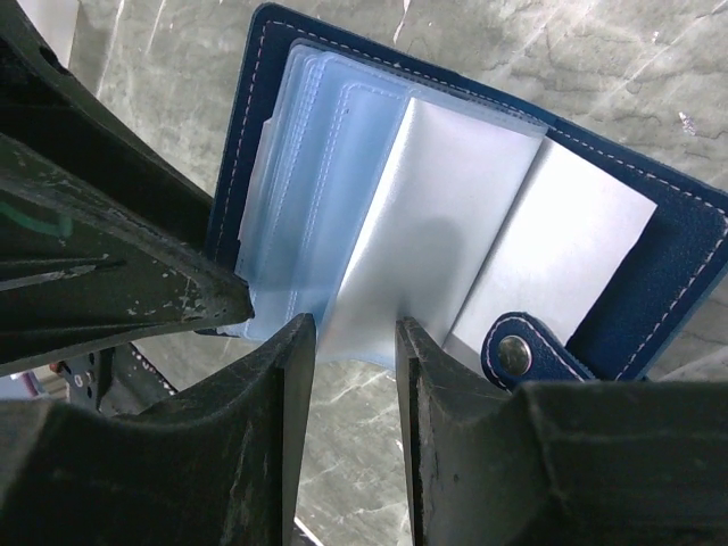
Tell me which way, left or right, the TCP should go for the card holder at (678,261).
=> right
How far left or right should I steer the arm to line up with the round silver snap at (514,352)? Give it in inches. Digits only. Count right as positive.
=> 1.6
